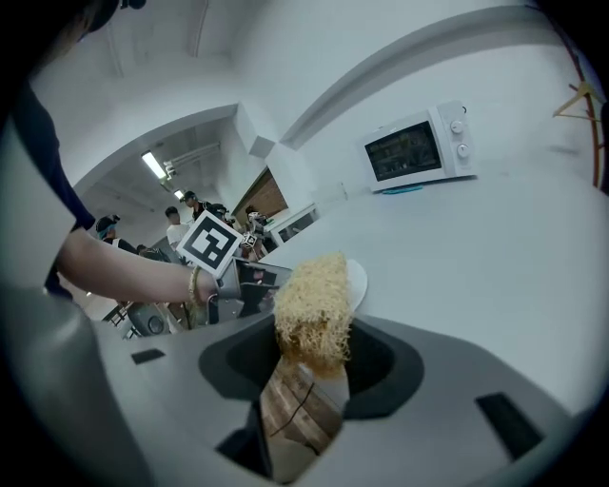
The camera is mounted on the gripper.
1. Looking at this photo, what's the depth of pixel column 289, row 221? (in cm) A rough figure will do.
I'd estimate 119 cm.
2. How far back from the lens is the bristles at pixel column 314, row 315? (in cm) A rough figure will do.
It's roughly 9 cm from the lens.
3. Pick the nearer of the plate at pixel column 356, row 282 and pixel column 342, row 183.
I'd say the plate at pixel column 356, row 282.
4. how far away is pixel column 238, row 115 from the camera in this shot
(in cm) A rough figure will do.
It's about 122 cm away.
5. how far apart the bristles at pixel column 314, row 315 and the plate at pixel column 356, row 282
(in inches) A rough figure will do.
I get 5 in.
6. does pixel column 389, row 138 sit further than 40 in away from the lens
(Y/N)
N.
